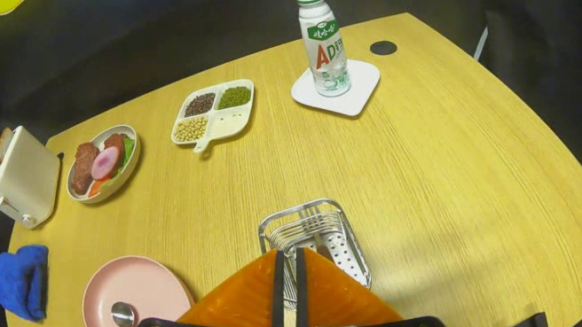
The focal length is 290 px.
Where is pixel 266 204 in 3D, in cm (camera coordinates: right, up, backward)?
(-3.1, -6.0, -37.0)

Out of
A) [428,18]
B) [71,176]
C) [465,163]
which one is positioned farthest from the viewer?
[428,18]

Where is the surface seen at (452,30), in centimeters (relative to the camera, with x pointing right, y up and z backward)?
(40.7, 37.1, -57.3)

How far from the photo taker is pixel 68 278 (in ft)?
1.137

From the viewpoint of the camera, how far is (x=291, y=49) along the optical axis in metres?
0.609

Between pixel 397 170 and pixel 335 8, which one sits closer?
pixel 397 170

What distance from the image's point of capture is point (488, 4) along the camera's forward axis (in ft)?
1.469

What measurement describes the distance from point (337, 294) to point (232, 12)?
0.632 m

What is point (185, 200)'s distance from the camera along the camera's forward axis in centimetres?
40.6

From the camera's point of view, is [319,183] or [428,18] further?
[428,18]

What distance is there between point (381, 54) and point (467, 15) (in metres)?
0.305

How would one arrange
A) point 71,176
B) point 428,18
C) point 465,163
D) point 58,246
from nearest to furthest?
point 465,163, point 58,246, point 71,176, point 428,18

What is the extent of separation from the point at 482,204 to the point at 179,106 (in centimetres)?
58.1

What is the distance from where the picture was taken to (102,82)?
62.1 cm

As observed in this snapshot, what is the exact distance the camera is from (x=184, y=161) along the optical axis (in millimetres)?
463

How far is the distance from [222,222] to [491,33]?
2.397 ft

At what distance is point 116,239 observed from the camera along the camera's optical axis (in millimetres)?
384

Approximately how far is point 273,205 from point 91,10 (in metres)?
0.604

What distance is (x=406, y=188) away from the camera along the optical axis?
1.079 feet

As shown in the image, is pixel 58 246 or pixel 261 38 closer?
pixel 58 246

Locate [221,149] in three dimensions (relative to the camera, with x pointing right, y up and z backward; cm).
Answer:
(-11.2, 2.5, -45.9)

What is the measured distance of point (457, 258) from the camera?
0.838 ft

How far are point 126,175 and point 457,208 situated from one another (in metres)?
0.506
